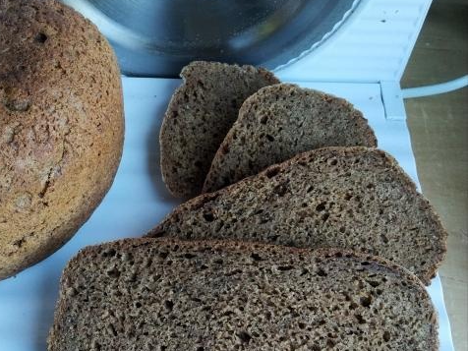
Tell me how far into the scene the dark rye bread @ (322,209) sits, measured from the camera. Round it. 44cm
